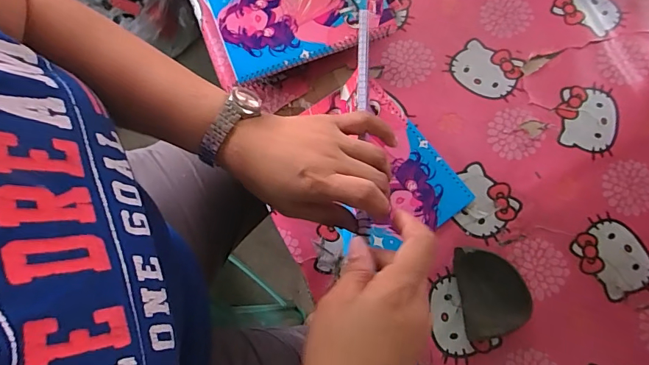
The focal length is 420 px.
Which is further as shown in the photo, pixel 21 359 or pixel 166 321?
pixel 166 321

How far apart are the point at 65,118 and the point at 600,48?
0.58 metres

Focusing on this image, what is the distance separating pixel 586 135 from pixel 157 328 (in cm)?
49.2

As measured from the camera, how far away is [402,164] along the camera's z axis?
48.6 centimetres

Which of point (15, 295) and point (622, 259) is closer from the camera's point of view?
point (15, 295)

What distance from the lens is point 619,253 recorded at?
18.02 inches

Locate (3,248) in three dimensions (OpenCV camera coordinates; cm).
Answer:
(-15.8, 3.2, 20.8)

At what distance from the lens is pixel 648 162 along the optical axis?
484 millimetres

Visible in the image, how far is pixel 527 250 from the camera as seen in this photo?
0.46 metres

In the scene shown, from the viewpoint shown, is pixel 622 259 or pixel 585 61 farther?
pixel 585 61

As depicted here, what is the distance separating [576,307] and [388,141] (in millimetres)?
284

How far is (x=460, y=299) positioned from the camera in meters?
0.45

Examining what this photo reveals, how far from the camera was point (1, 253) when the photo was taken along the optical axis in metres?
0.21

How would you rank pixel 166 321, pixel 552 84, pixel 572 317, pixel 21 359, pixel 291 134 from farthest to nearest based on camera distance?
pixel 552 84 → pixel 572 317 → pixel 291 134 → pixel 166 321 → pixel 21 359

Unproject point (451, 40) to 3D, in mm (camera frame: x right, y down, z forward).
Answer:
(159, -179, 531)

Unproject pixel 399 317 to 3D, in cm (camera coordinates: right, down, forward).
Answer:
(4.3, 7.7, 24.1)

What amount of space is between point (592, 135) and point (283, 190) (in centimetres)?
39.2

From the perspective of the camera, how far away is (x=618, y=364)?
1.399 ft

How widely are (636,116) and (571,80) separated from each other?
0.278ft

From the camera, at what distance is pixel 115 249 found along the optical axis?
0.829 feet

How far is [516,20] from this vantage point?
54.0cm

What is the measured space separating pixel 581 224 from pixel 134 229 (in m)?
0.45

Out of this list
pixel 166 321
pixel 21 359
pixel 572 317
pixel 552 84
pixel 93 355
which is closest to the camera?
pixel 21 359
